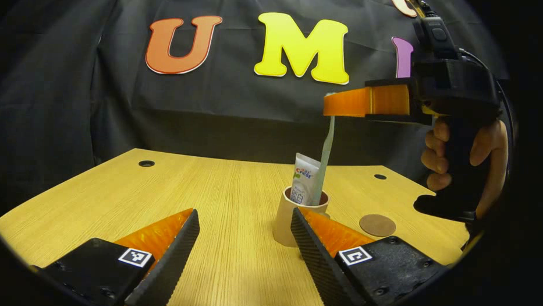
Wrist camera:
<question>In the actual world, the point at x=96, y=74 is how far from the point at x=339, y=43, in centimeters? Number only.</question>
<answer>98</answer>
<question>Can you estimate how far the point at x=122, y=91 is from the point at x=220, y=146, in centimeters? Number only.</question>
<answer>46</answer>
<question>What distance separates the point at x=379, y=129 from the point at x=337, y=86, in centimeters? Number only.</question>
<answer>28</answer>
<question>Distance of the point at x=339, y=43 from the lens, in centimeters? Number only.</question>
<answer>57</answer>
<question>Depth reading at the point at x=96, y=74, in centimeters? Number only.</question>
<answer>42</answer>
